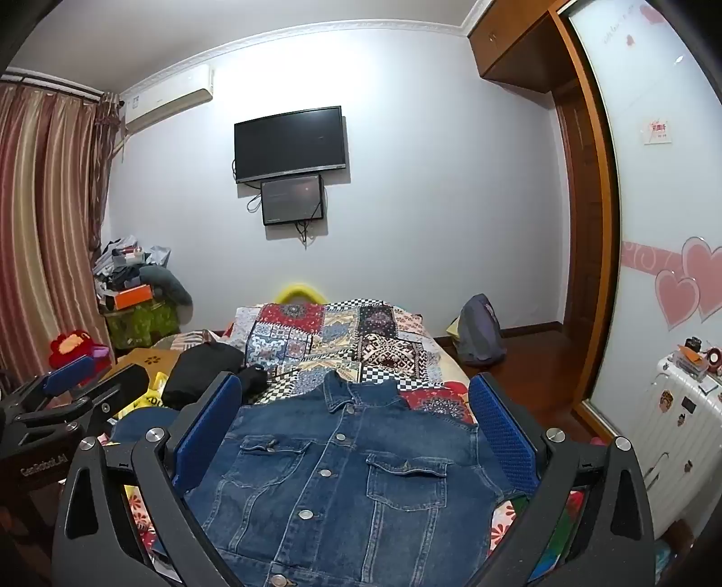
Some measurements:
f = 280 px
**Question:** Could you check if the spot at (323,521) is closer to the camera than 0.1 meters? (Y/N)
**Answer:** N

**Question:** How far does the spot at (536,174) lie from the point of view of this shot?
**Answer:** I'd say 1.61 meters.

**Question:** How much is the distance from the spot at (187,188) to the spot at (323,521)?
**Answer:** Roughly 2.10 meters.

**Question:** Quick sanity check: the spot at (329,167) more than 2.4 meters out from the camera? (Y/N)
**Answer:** N

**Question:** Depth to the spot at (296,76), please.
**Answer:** Roughly 1.44 meters from the viewpoint.

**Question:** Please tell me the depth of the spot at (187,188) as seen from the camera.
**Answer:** Estimated at 1.64 meters.

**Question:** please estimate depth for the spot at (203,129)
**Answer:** 1.53 meters from the camera.

